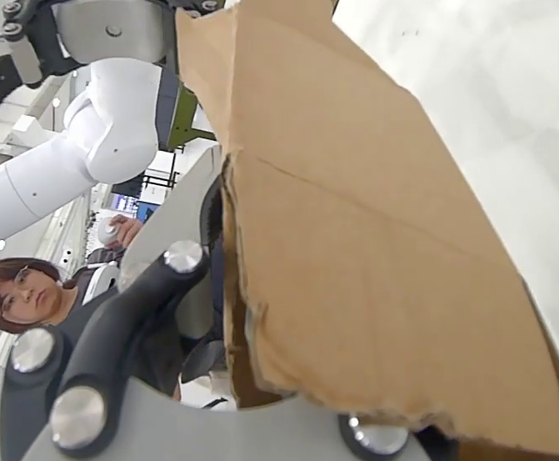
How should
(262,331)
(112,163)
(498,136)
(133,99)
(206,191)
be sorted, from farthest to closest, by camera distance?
(112,163) > (133,99) > (498,136) > (206,191) > (262,331)

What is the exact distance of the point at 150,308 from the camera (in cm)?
7.8

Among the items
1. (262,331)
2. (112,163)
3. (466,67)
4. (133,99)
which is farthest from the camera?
(112,163)

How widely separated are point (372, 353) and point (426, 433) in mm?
15

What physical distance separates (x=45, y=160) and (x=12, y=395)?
510 mm

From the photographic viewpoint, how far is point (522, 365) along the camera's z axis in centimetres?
8.9

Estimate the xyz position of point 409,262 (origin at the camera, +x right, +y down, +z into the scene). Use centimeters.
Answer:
(2.6, 0.6, 8.5)

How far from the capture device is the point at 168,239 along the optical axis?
94 millimetres

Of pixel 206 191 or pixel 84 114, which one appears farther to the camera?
pixel 84 114

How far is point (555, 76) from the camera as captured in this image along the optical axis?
218 mm

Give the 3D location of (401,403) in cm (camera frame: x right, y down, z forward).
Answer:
(1.9, 2.7, 6.9)

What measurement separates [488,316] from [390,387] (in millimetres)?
34

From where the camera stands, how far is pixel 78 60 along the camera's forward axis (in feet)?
0.66

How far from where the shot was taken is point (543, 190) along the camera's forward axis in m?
0.23

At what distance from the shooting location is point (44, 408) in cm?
6.7

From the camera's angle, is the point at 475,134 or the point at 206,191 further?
the point at 475,134

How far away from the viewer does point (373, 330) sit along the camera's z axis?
0.239 feet

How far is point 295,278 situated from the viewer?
71 millimetres

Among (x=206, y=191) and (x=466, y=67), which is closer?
(x=206, y=191)

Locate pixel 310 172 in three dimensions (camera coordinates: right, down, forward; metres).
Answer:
(0.006, -0.012, 0.085)

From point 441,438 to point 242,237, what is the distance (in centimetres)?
4.6

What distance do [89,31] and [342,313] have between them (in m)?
0.20

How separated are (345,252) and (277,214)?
0.01 m
